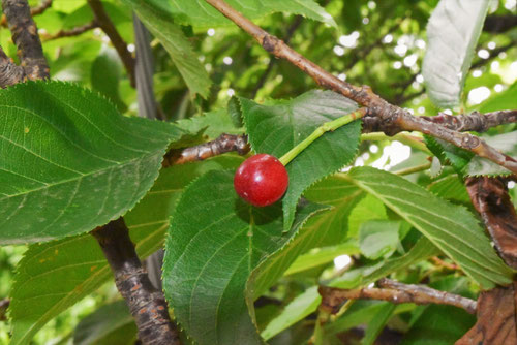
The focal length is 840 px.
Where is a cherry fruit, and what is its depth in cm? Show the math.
Position in the image: (261, 180)
Edges: (234, 187), (286, 174)
Span in the image = √((286 - 234)² + (187 - 174)²) = 54 px
Real span ≈ 1.2 cm
Distance from the camera = focal length × real span / span in the image = 840 × 1.2 / 54 = 18.7 cm
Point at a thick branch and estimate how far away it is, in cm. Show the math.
Position in the image: (393, 296)
Edges: (321, 294), (474, 301)
Span in the image = √((474 - 321)² + (301 - 294)²) = 153 px
Real span ≈ 4.8 cm
Distance from the camera = focal length × real span / span in the image = 840 × 4.8 / 153 = 26.4 cm
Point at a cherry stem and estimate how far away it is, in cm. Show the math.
Position in the image: (321, 132)
Edges: (279, 159), (364, 107)
Span in the image = √((364 - 279)² + (159 - 107)²) = 100 px
Real span ≈ 2.3 cm
Distance from the camera = focal length × real span / span in the image = 840 × 2.3 / 100 = 19.3 cm
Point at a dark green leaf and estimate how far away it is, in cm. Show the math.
Position in the image: (437, 223)
Edges: (359, 167), (510, 279)
Span in the image = √((510 - 359)² + (279 - 167)²) = 188 px
Real span ≈ 5.0 cm
Distance from the camera = focal length × real span / span in the image = 840 × 5.0 / 188 = 22.3 cm
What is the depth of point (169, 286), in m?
0.196
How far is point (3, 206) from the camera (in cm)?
18.0
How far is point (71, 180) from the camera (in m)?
0.191
